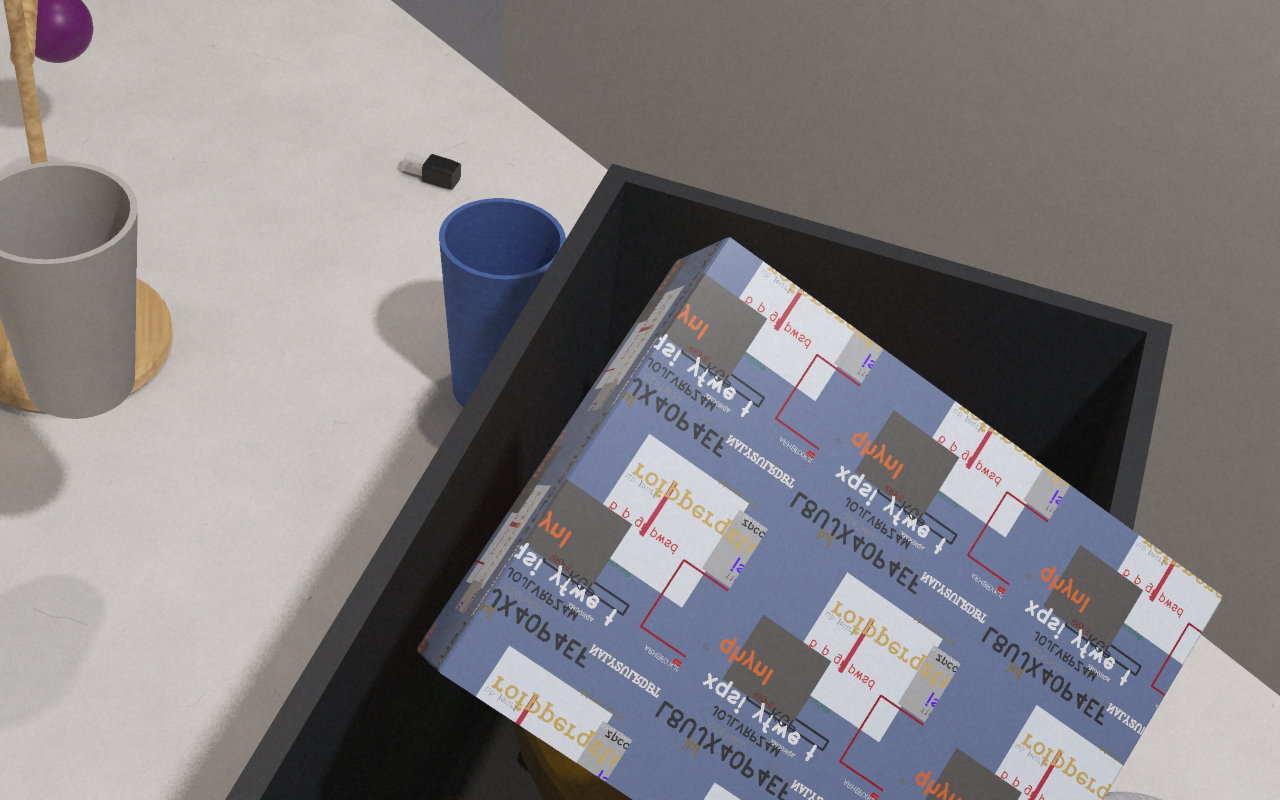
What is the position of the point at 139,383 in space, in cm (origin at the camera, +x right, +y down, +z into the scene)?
(-27.6, -0.9, 100.4)

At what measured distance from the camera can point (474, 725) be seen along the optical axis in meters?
0.864

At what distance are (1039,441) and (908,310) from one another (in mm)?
91

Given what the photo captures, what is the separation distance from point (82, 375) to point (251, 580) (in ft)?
0.556

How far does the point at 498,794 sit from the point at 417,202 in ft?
1.451

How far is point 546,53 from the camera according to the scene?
1796mm

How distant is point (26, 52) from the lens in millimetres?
890

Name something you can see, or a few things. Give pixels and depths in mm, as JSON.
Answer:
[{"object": "cup", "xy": [74, 296], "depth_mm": 757}, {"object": "ball", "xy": [62, 30], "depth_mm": 1050}]

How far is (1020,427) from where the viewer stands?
84.4cm

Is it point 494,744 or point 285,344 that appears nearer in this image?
point 494,744

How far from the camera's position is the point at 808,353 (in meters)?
0.574

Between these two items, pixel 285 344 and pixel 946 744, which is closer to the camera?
pixel 946 744

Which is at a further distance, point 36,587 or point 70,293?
point 36,587

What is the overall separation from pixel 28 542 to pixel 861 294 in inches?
17.33

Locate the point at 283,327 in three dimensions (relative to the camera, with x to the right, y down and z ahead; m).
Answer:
(-0.207, -0.042, 1.056)

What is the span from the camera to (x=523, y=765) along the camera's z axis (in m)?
0.854

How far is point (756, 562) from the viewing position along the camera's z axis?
1.862 feet

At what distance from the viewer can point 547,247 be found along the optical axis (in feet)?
3.231
